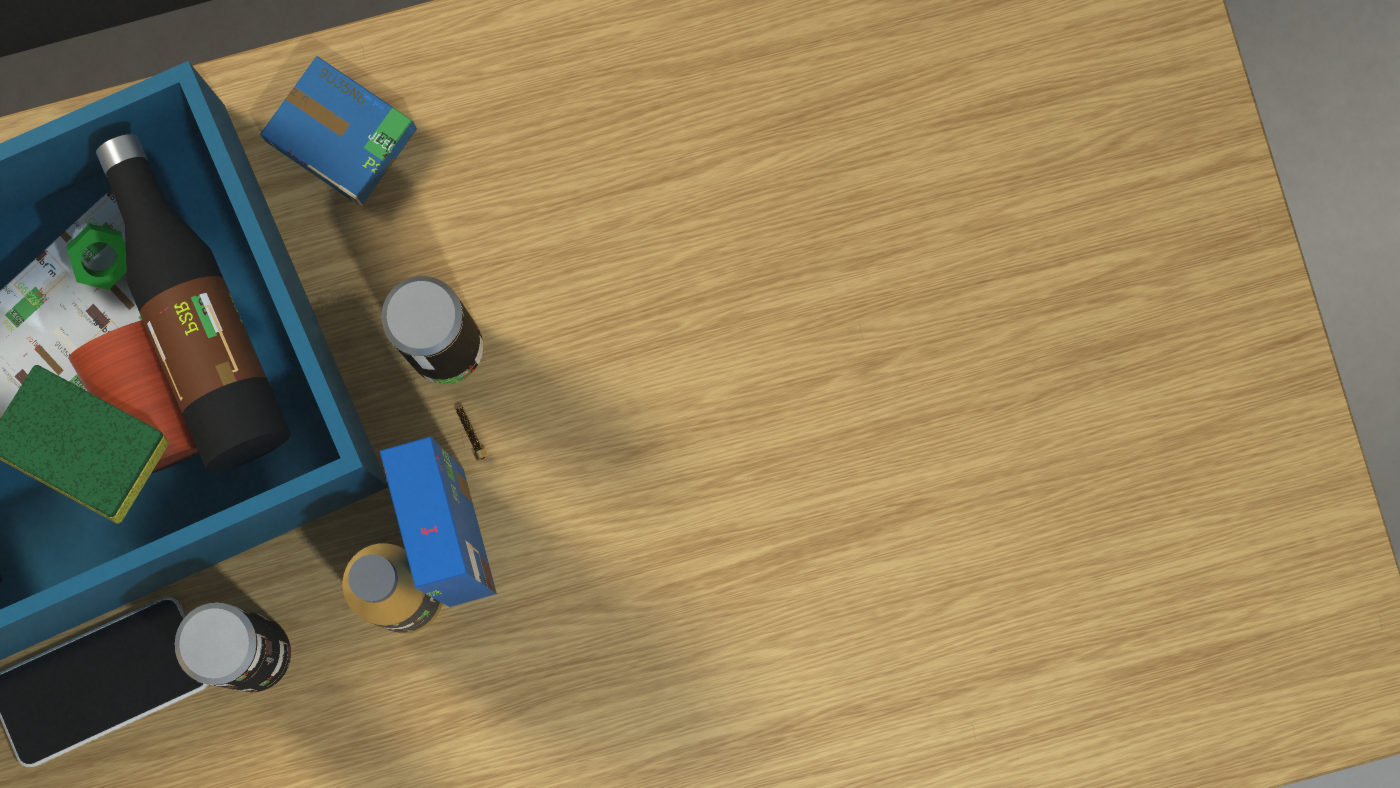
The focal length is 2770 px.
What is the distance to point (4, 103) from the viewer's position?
2.66 metres

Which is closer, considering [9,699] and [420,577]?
[420,577]

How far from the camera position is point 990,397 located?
6.319 ft

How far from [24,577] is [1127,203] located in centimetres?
81.2

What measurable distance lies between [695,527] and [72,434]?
0.43 meters

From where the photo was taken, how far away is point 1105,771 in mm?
1886

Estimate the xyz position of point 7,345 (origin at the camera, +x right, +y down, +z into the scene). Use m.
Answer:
(-0.482, -0.034, 1.928)

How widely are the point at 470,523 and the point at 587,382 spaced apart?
0.465 feet

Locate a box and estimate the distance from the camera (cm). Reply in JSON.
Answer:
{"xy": [437, 522], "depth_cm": 174.7}

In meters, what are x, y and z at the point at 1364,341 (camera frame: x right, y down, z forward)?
(0.620, -0.049, 2.586)

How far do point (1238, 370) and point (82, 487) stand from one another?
2.591 feet

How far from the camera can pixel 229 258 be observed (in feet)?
6.42

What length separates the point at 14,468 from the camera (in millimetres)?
1939

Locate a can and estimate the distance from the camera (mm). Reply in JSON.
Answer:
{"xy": [432, 329], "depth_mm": 1810}

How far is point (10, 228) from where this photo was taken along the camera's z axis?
77.31 inches

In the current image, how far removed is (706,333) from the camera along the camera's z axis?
1.94 m

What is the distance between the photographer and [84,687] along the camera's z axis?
6.265 ft

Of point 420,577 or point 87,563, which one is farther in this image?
point 87,563
